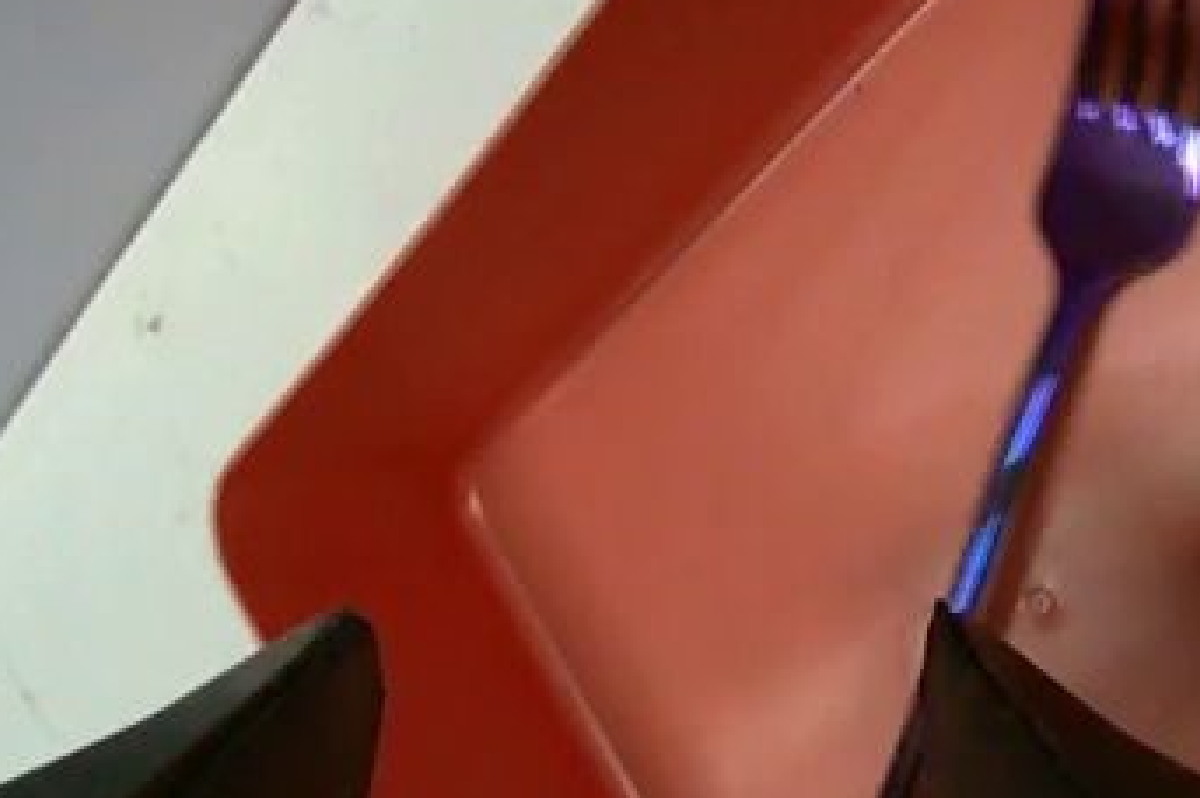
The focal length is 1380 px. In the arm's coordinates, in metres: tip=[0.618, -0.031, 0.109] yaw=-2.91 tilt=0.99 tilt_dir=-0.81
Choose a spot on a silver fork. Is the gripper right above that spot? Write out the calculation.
Silver fork: at (1138, 141)
Going straight down, the gripper lands at: (988, 567)
Offset right in the picture: about 0.022 m
Offset up in the picture: about 0.064 m
Picture right, in the arm's axes = (cos(yaw), sin(yaw)) = (cos(-2.91), sin(-2.91)) = (-0.973, -0.230)
Picture up, in the arm's axes = (-sin(yaw), cos(yaw)) = (0.230, -0.973)
Move = offset right * picture right + offset up * picture up = 0.022 * (-0.973, -0.230) + 0.064 * (0.230, -0.973) = (-0.007, -0.067) m
Goal = tip + move = (0.618, -0.031) + (-0.007, -0.067) = (0.611, -0.098) m
Distance to move = sqrt((-0.007)^2 + (-0.067)^2) = 0.067 m
Lined up (within 0.02 m)? 0.067 >= 0.02, so no
